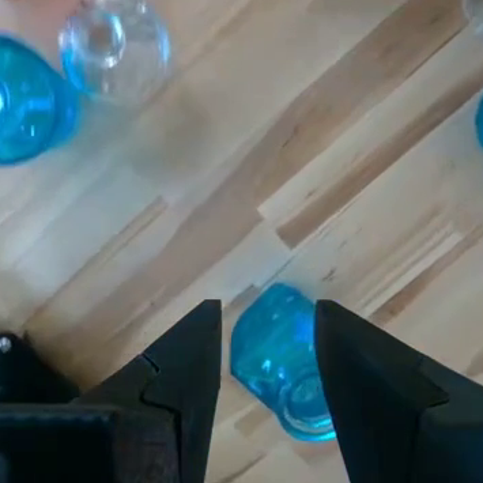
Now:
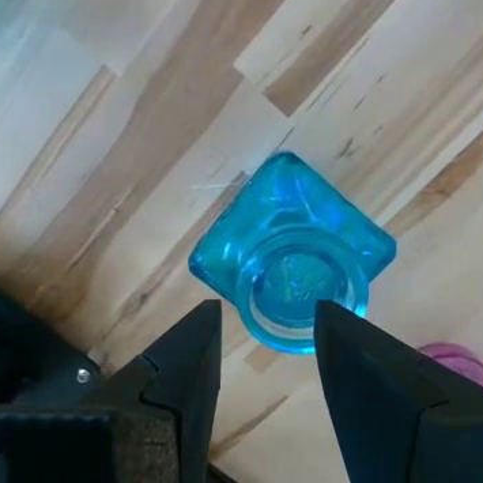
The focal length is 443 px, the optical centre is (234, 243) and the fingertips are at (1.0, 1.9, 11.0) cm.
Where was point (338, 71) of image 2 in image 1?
[329, 223]
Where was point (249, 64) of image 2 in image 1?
[268, 210]
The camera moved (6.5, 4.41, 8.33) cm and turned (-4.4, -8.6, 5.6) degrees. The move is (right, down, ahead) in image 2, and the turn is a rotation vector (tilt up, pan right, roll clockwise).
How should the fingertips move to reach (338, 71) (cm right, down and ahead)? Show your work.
Same point in image 1: (329, 223)
Lens distortion: small
Corrected for the turn = (329, 223) rotated by (4.4, 8.6, -5.6) degrees = (398, 174)
Shift in y = 174 - 71 = 103 px
Pixels from centre = 174 - 243 = -69 px
Depth = (focal length × move down - pixels from centre × move ahead) / shift = (443 × 4.41 - (-69) × 8.33) / 103 = (1953.63 - (-574.77)) / 103 = 2528.4 / 103 = 24.5 cm
Right of the camera = (x - centre x) × depth / focal length = (338 - 234) × 24.5 / 443 = 5.8 cm
Down from the camera = (y - centre y) × depth / focal length = (71 - 243) × 24.5 / 443 = -9.5 cm
From the fingertips = (right, down, depth) - fingertips = (5.8, -9.5, 24.5) - (1.0, 1.9, 11.0) = (4.8, -11.4, 13.5) cm
Between the fingers? no
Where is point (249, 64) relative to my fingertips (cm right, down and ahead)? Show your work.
Same point in image 1: (268, 210)
Lens distortion: small
Corrected for the turn = (268, 210) rotated by (4.4, 8.6, -5.6) degrees = (332, 168)
Shift in y = 168 - 64 = 104 px
Pixels from centre = 168 - 243 = -75 px
Depth = (focal length × move down - pixels from centre × move ahead) / shift = (443 × 4.41 - (-75) × 8.33) / 104 = (1953.63 - (-624.75)) / 104 = 2578.38 / 104 = 24.8 cm
Right of the camera = (x - centre x) × depth / focal length = (249 - 234) × 24.8 / 443 = 0.8 cm
Down from the camera = (y - centre y) × depth / focal length = (64 - 243) × 24.8 / 443 = -10.0 cm
From the fingertips = (right, down, depth) - fingertips = (0.8, -10.0, 24.8) - (1.0, 1.9, 11.0) = (-0.2, -11.9, 13.8) cm
Between the fingers? no
